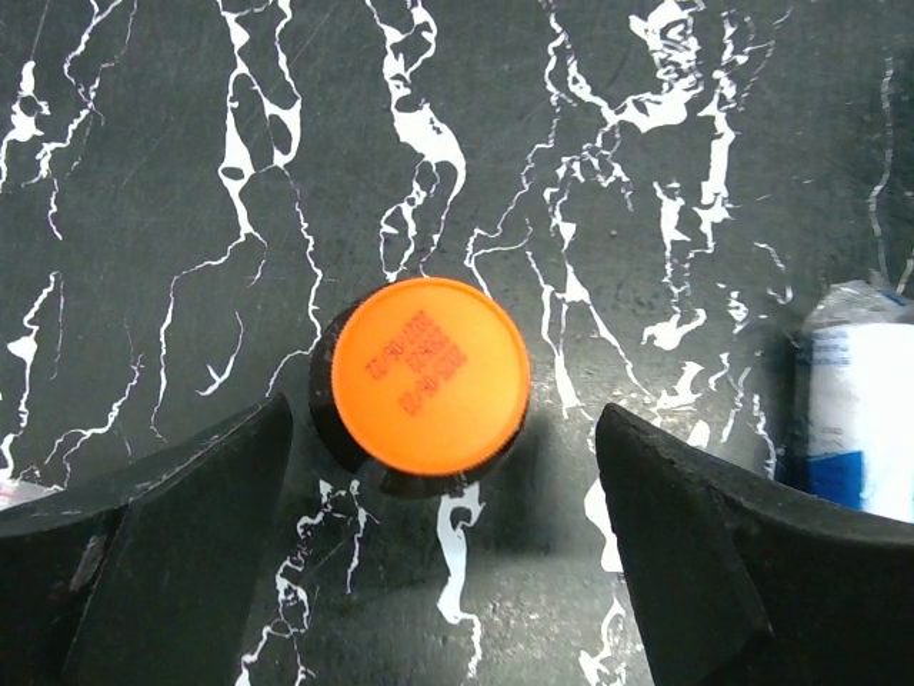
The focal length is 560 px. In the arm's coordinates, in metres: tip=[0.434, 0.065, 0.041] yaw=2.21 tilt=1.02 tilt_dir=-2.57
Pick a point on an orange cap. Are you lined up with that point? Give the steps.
Orange cap: pixel (430, 372)
Where the gripper would land if lowered straight down: (439, 418)
Error right in the image: about -0.008 m
Error up in the image: about 0.005 m
Image right, in the arm's axes = (cos(yaw), sin(yaw)) = (cos(2.21), sin(2.21)) = (-0.597, 0.803)
Image up, in the arm's axes = (-sin(yaw), cos(yaw)) = (-0.803, -0.597)
Move = error right * image right + error up * image up = -0.008 * (-0.597, 0.803) + 0.005 * (-0.803, -0.597) = (0.001, -0.009) m
Target = tip + move = (0.434, 0.065) + (0.001, -0.009) = (0.435, 0.056) m
Length of the move = sqrt(0.001^2 + (-0.009)^2) = 0.009 m
Lined up (within 0.02 m)? 0.009 < 0.02, so yes
